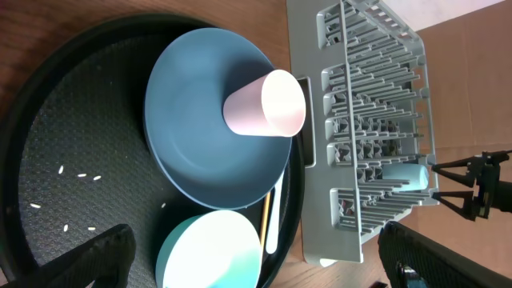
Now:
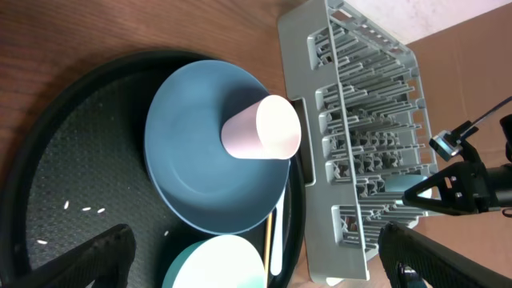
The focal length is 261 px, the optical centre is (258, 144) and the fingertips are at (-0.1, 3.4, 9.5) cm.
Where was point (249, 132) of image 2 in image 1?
[253, 107]
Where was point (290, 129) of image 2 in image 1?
[295, 105]
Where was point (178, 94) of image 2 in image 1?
[179, 62]
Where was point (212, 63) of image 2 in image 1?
[217, 32]
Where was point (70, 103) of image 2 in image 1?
[65, 63]
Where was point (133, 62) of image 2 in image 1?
[133, 24]
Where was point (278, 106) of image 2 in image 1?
[284, 82]
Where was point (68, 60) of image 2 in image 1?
[64, 16]
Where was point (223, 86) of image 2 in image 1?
[228, 57]
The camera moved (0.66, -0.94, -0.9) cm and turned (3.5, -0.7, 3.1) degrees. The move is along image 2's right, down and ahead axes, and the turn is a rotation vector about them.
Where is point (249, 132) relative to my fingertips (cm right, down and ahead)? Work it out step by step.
Match in image 1: (253, 107)
Lens distortion: small
With the camera's turn undone = (253, 107) rotated by (-3.5, 0.7, -3.1) degrees = (255, 123)
Disparity in y = 123 - 132 = -9 px, too small to triangulate
Estimated depth ≈ 29.3 cm
Right of the camera = (x - centre x) · depth / focal length = (249 - 258) · 29.3 / 261 = -1.0 cm
Down from the camera = (y - centre y) · depth / focal length = (132 - 144) · 29.3 / 261 = -1.3 cm
From the fingertips = (right, down, depth) - fingertips = (-1.0, -1.3, 29.3) - (-0.1, 3.4, 9.5) = (-0.9, -4.7, 19.8) cm
Would the fingertips close on that exact spot? no
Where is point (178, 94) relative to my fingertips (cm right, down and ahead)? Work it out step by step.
Match in image 1: (179, 62)
Lens distortion: small
With the camera's turn undone = (179, 62) rotated by (-3.5, 0.7, -3.1) degrees = (180, 84)
Disparity in y = 84 - 94 = -10 px
Pixels from centre = 84 - 144 = -60 px
Depth = (focal length · move down - pixels from centre · move ahead) / disparity = (261 · (-0.94) - (-60) · (-0.9)) / (-10) = (-245.34 - 54) / (-10) = -299.34 / (-10) = 29.9 cm
Right of the camera = (x - centre x) · depth / focal length = (178 - 258) · 29.9 / 261 = -9.2 cm
Down from the camera = (y - centre y) · depth / focal length = (94 - 144) · 29.9 / 261 = -5.7 cm
From the fingertips = (right, down, depth) - fingertips = (-9.2, -5.7, 29.9) - (-0.1, 3.4, 9.5) = (-9.1, -9.1, 20.4) cm
Would the fingertips close on that exact spot? no
